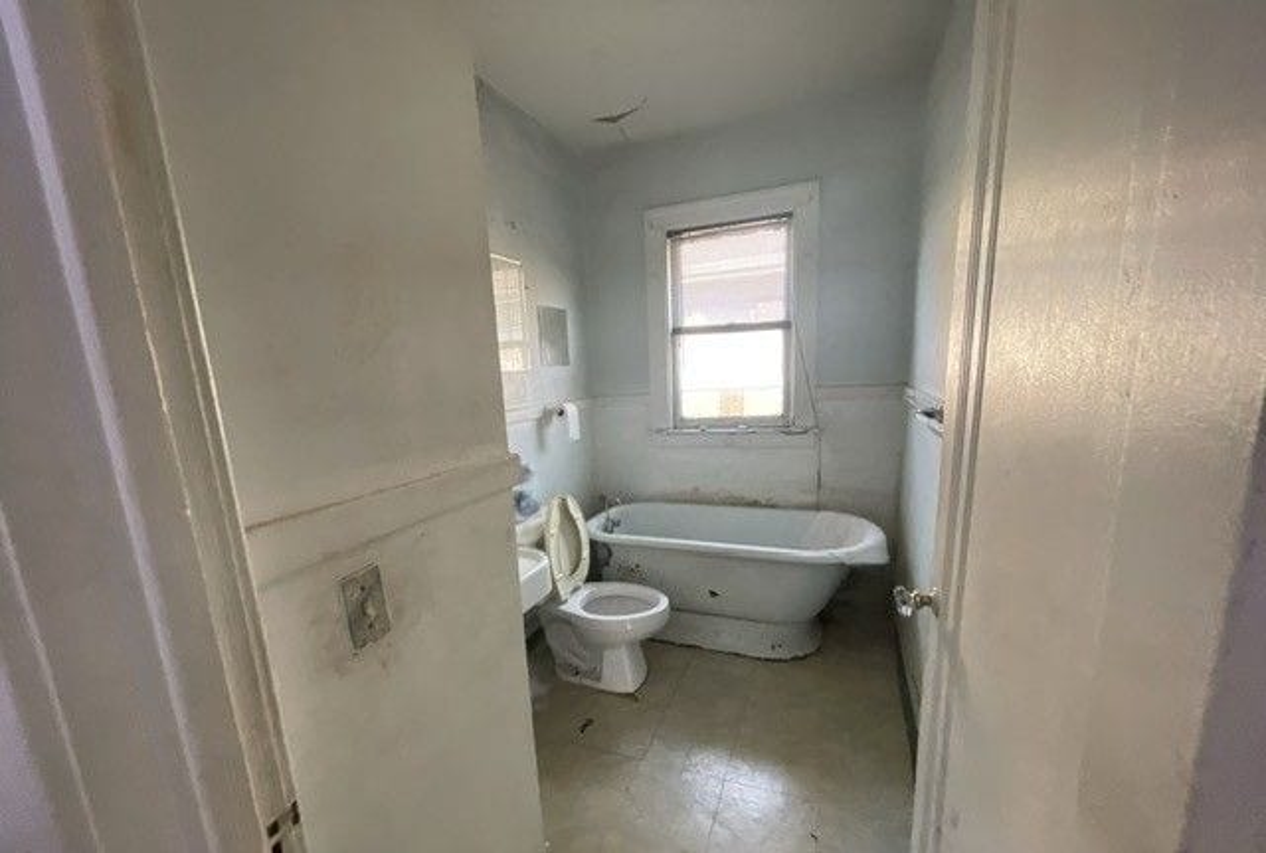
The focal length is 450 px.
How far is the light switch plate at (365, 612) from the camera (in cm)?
67.7
